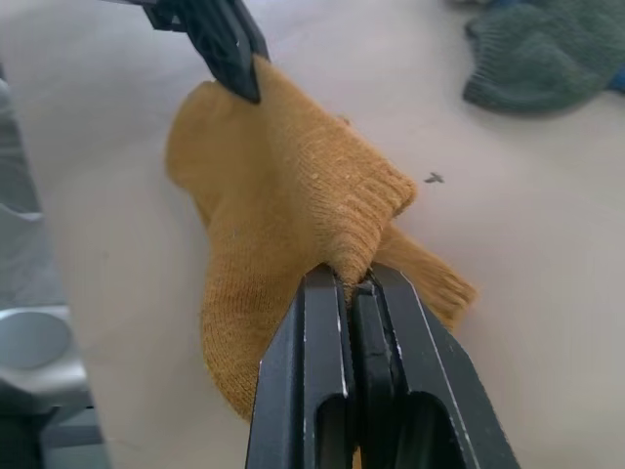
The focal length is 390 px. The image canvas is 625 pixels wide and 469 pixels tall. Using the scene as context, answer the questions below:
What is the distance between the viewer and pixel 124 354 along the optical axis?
0.556ft

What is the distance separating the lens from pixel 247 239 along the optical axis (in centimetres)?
12.4

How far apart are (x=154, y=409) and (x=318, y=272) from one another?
0.115 m

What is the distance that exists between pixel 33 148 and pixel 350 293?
265 millimetres

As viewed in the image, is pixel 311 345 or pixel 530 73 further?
pixel 530 73

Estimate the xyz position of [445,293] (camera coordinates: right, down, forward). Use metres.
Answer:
(0.044, 0.019, 0.121)

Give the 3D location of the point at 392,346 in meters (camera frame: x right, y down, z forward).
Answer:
(0.014, 0.019, 0.064)

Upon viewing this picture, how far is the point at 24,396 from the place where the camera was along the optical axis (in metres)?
0.318

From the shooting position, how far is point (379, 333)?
66mm

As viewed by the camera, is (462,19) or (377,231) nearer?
(377,231)

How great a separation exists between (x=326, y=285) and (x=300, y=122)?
0.063m

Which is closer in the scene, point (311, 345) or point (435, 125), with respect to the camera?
point (311, 345)

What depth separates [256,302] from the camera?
109mm

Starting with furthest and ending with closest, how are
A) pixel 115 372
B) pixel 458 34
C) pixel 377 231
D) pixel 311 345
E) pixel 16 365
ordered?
pixel 16 365, pixel 458 34, pixel 115 372, pixel 377 231, pixel 311 345

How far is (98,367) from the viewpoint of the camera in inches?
6.60

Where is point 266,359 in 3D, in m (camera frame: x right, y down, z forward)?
(-0.007, 0.021, 0.063)

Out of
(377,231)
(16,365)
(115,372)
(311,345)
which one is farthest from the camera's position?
(16,365)

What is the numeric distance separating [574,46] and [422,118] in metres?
0.082

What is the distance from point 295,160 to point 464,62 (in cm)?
17.9

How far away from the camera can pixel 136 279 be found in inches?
7.37

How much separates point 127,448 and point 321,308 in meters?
0.127

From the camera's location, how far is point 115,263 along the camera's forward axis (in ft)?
0.637

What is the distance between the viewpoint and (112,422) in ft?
0.502
